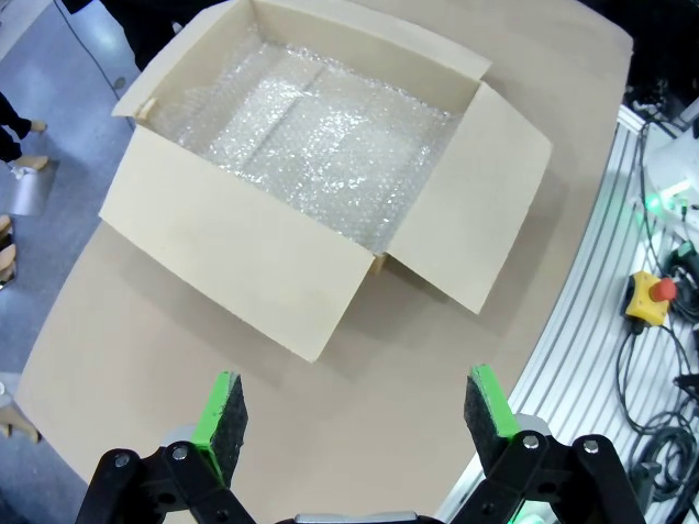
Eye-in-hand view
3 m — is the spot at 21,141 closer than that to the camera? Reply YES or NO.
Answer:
YES
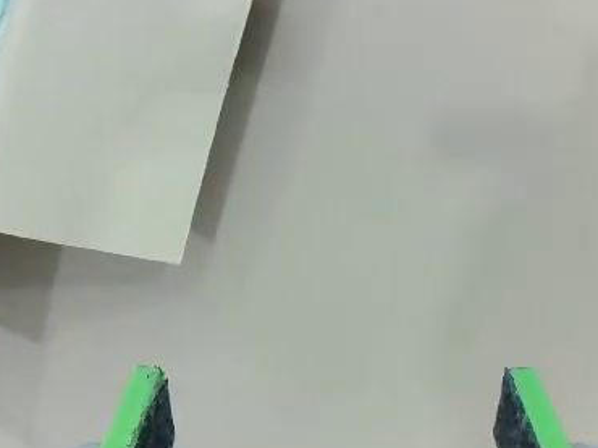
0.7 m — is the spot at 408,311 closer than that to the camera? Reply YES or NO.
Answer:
YES
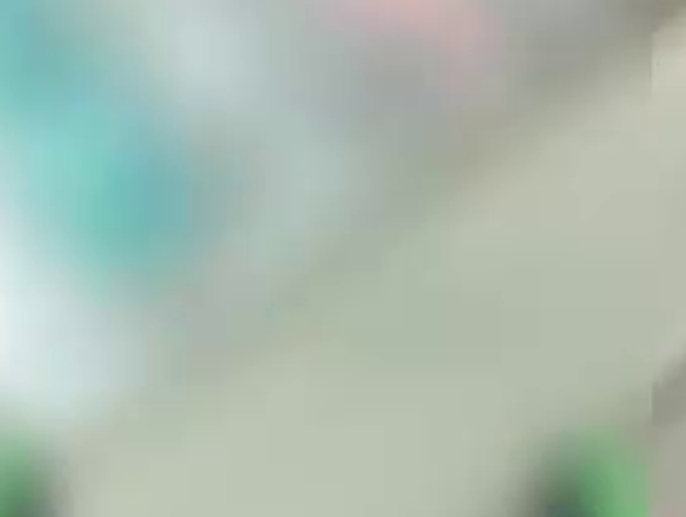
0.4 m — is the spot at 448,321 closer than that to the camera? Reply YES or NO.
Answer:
YES
